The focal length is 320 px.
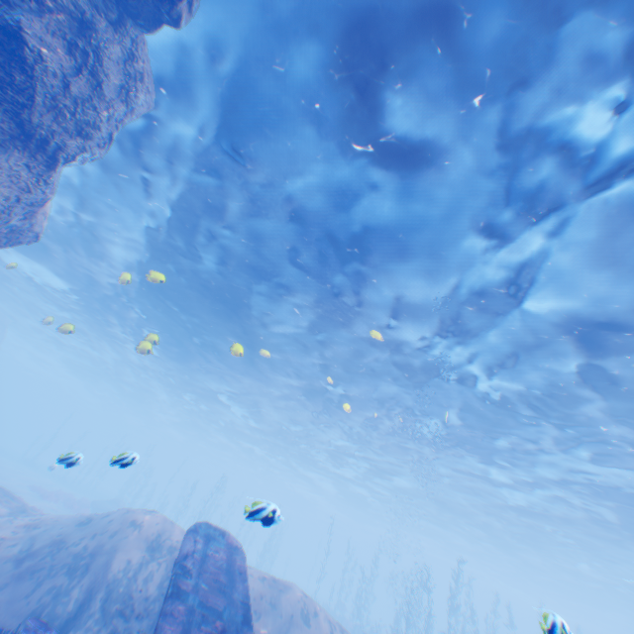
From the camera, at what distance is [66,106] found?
271 inches

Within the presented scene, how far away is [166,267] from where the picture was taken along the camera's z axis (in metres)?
16.4

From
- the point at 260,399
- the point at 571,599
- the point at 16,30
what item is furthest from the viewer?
the point at 571,599

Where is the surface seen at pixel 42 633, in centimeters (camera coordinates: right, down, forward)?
(-572, 659, 660)

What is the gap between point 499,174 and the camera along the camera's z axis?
25.2 ft

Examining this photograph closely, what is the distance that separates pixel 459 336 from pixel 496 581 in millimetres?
72320

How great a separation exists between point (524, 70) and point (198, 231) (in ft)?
37.9

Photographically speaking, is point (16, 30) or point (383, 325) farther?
point (383, 325)

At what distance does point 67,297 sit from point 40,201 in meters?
21.9

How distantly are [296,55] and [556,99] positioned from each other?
5582mm

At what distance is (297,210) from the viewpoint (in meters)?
10.6

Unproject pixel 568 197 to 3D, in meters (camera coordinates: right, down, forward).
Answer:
(5.95, -2.83, 7.52)

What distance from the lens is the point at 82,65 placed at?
267 inches

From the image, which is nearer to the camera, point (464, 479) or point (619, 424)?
point (619, 424)

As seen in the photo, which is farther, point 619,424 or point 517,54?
point 619,424

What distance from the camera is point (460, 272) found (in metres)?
10.2

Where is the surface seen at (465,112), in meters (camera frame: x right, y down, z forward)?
(3.26, -4.50, 6.98)

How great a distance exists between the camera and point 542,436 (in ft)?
51.9

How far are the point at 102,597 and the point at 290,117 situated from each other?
1342cm

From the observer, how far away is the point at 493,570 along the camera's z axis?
5084 cm

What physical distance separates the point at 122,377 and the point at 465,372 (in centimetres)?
4200

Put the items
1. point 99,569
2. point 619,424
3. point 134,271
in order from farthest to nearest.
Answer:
point 134,271
point 619,424
point 99,569

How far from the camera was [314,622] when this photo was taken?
956cm
